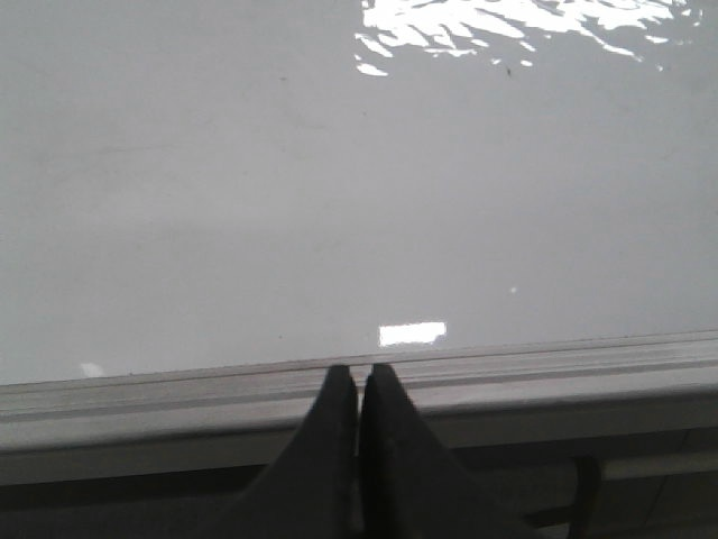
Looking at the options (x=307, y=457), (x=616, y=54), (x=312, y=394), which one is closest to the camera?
(x=307, y=457)

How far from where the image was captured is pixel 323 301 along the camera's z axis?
18.4cm

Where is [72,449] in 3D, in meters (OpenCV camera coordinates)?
(-0.084, 0.059, 0.163)

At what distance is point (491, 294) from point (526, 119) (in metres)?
0.062

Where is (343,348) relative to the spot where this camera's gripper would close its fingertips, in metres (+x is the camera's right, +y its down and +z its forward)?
(-0.005, 0.001, 0.067)

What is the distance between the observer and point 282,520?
6.3cm

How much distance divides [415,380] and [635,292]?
8.0 cm

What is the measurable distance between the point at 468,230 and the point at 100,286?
12.3cm

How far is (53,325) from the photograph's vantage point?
18.0 centimetres

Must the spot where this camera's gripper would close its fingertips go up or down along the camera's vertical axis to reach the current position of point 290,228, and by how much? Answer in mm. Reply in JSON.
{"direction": "up", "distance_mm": 39}

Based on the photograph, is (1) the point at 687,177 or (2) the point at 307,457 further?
(1) the point at 687,177

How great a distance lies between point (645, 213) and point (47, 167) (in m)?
0.202

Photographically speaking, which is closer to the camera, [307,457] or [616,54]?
[307,457]

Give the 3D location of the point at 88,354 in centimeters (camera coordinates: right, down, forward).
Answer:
(-8.8, 3.5, 18.0)

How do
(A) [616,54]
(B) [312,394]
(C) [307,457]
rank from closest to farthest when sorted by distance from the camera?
(C) [307,457]
(B) [312,394]
(A) [616,54]

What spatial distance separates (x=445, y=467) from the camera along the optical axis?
77 mm

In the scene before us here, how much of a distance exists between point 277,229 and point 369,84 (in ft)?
0.194

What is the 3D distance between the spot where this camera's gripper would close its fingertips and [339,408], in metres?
0.025

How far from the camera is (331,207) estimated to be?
0.187m

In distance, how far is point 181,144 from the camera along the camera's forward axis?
18.7 cm

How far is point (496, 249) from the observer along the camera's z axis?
0.188 m

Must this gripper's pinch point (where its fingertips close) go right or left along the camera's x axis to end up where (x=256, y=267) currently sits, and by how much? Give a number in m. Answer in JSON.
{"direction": "left", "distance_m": 0.034}

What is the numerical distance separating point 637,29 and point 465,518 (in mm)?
191

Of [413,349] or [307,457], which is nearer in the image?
[307,457]

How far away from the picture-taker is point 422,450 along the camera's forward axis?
81 millimetres

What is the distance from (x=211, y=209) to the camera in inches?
7.30

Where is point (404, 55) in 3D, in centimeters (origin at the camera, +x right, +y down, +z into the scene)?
(1.5, -6.6, 19.3)
